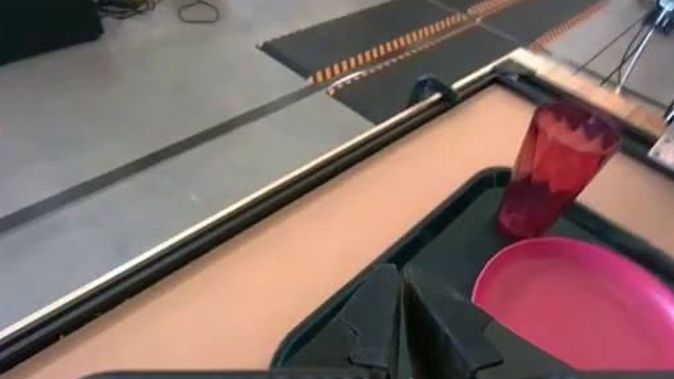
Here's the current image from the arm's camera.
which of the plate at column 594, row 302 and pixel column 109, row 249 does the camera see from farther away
Pixel column 109, row 249
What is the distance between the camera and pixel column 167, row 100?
208.2 centimeters
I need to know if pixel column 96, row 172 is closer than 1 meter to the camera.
No
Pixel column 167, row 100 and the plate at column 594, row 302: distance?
203.6 centimeters
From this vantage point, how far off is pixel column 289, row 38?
253.7 centimeters
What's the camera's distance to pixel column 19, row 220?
156.4 centimeters
